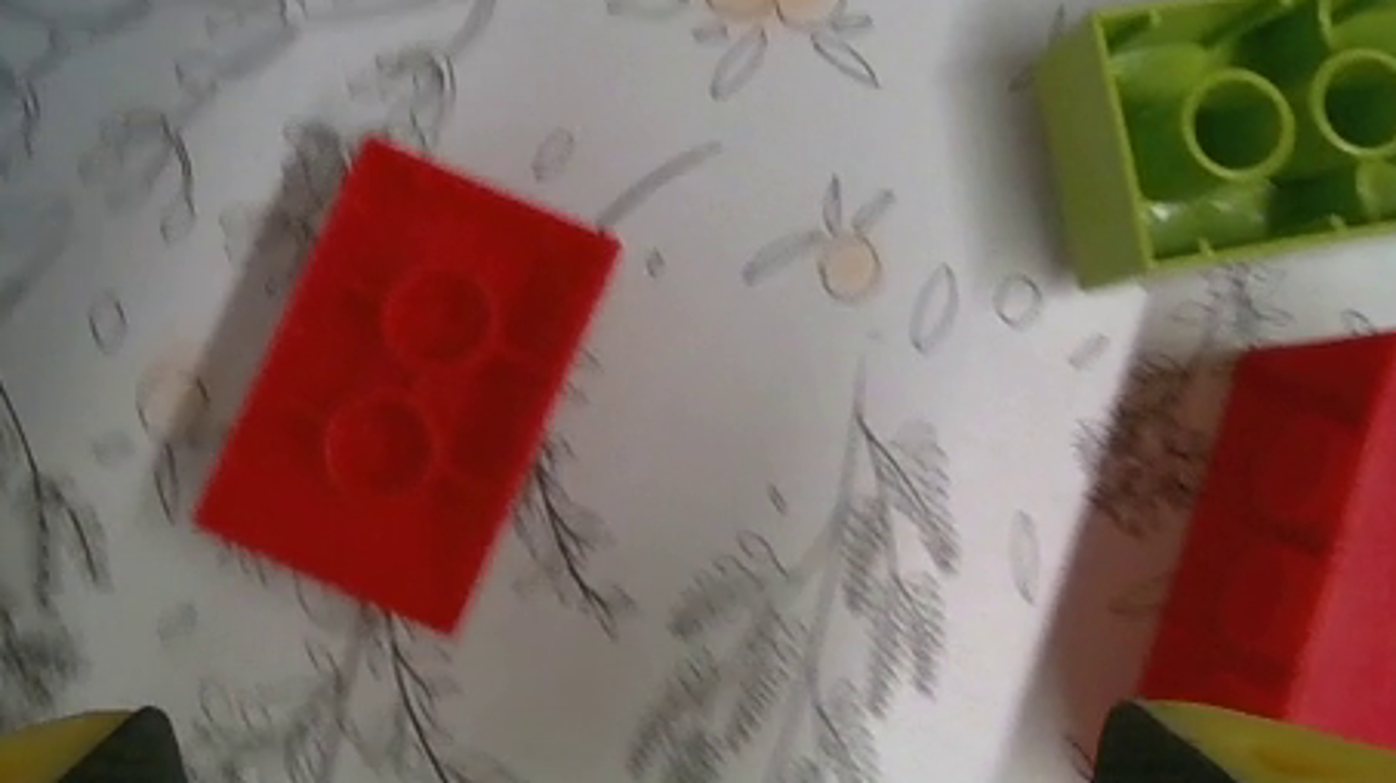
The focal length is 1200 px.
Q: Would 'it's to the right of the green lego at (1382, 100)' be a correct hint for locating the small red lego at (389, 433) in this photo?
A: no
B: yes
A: A: no
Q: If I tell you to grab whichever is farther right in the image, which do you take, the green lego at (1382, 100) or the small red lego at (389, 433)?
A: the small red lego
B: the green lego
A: B: the green lego
